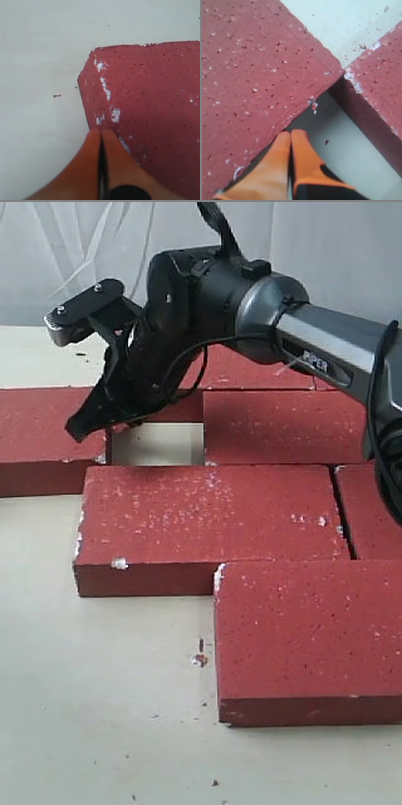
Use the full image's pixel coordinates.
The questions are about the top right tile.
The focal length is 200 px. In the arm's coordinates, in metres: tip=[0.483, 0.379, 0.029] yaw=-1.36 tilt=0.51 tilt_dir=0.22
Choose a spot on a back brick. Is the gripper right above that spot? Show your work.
Back brick: at (398, 91)
Going straight down, the gripper lands at: (292, 145)
Gap right in the image ≈ 0.062 m
Gap up in the image ≈ 0.033 m
Image right, in the arm's axes = (cos(yaw), sin(yaw)) = (cos(-1.36), sin(-1.36)) = (0.209, -0.978)
Image up, in the arm's axes = (-sin(yaw), cos(yaw)) = (0.978, 0.209)
Move = gap right * image right + gap up * image up = 0.062 * (0.209, -0.978) + 0.033 * (0.978, 0.209) = (0.045, -0.054) m
Target = tip + move = (0.483, 0.379) + (0.045, -0.054) = (0.528, 0.325) m
Distance to move = sqrt(0.045^2 + (-0.054)^2) = 0.070 m
Lined up (within 0.02 m)? 0.070 >= 0.02, so no
